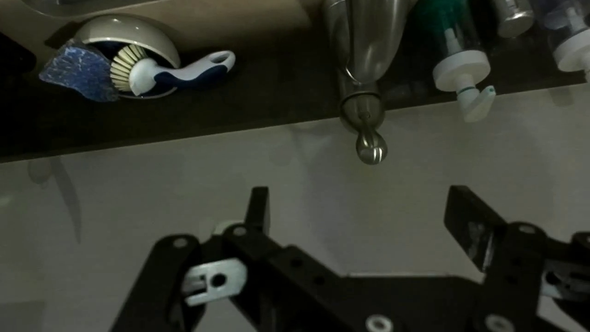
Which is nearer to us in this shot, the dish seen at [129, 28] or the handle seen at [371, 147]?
The handle, it seems.
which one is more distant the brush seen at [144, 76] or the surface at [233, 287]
The brush seen at [144, 76] is the farther one.
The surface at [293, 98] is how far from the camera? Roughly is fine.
Looks like 488 millimeters.
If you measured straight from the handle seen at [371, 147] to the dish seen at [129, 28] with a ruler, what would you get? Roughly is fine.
Estimated: 323 millimeters.
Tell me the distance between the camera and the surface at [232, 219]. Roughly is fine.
I'd say 471 millimeters.
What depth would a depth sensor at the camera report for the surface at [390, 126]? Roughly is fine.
471 millimeters, roughly.
